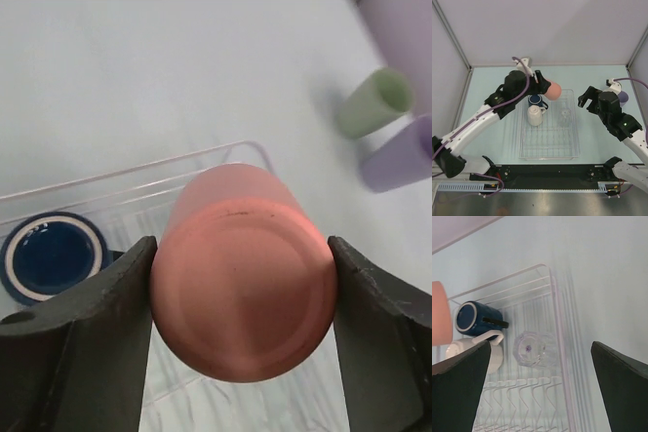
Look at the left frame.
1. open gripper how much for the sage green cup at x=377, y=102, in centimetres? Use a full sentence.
A gripper closing on the sage green cup at x=377, y=102 needs an opening of about 7.0 cm.
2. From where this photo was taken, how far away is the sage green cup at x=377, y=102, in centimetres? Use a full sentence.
The distance between the lens and the sage green cup at x=377, y=102 is 53.2 cm.
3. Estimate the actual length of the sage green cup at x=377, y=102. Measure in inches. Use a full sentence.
Along its longest axis, the sage green cup at x=377, y=102 measures 4.6 in.
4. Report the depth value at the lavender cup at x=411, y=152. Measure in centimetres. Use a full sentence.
The distance from the camera to the lavender cup at x=411, y=152 is 50.6 cm.
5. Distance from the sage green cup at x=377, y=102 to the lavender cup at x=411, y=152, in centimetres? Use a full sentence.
The lavender cup at x=411, y=152 and the sage green cup at x=377, y=102 sit about 8.6 cm from each other.
